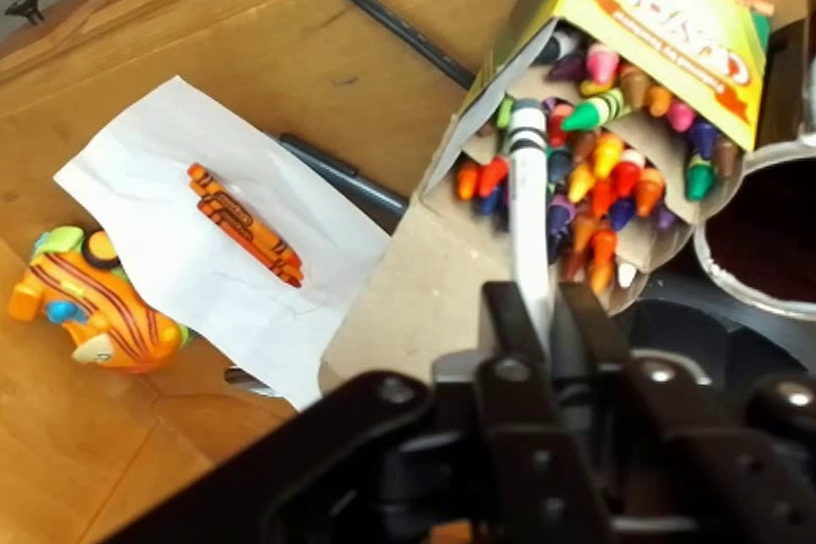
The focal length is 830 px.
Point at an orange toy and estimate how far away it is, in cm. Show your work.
Position in the image: (106, 309)
Edges: (31, 257), (175, 354)
Apparent size = sqrt((175 - 31)**2 + (354 - 257)**2) = 174 px
Real size ~ 11.6 cm
Depth = focal length * real size / apparent size = 830 * 11.6 / 174 = 55.3 cm
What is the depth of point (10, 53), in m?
0.591
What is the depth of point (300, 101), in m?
0.420
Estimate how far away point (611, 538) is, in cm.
8.4
